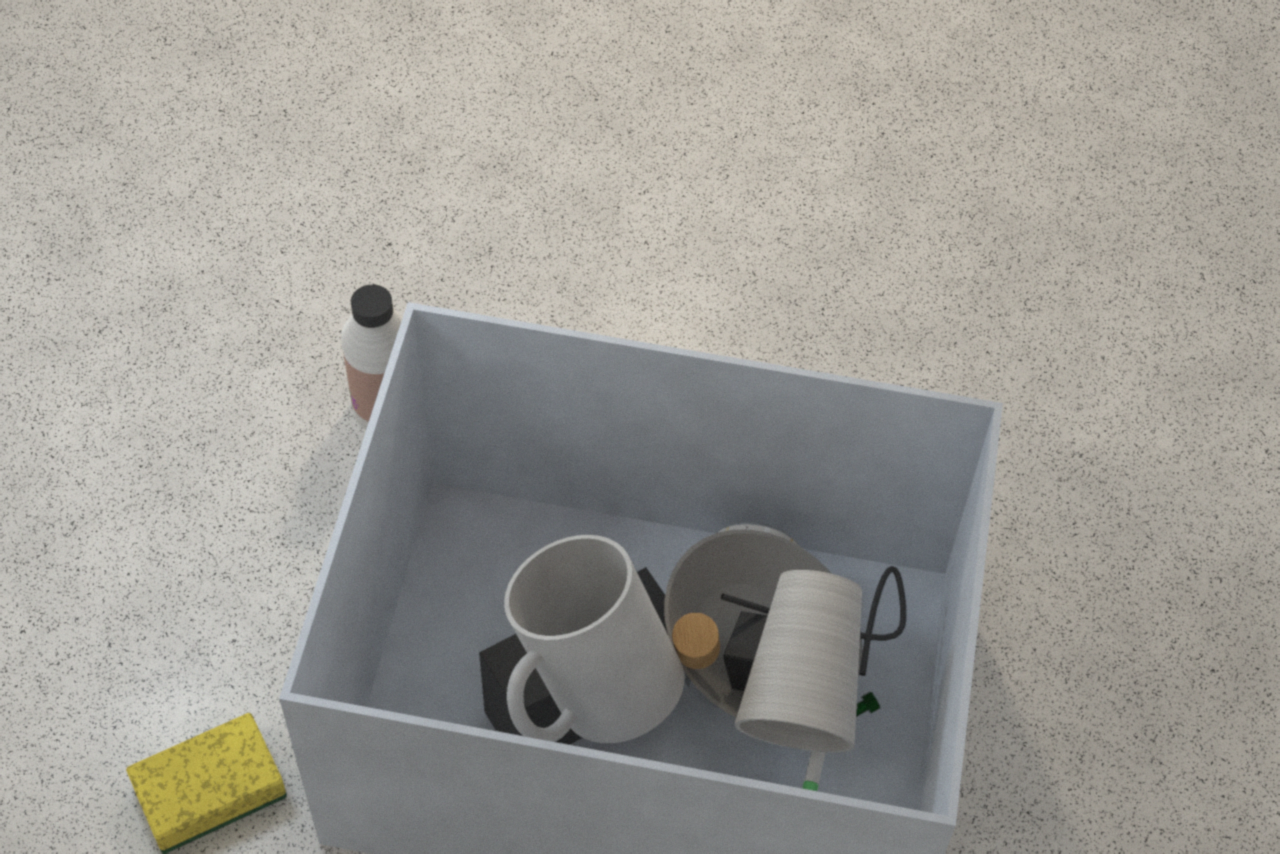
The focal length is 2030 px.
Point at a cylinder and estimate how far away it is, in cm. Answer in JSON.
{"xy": [696, 640], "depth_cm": 130.4}
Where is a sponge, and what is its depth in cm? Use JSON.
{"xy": [206, 782], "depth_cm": 136.6}
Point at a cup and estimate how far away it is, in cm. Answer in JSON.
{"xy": [806, 665], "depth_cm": 125.4}
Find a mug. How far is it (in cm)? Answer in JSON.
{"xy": [599, 660], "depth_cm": 123.8}
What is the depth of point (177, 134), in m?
1.728
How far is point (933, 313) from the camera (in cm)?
164.0
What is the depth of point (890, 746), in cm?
142.1
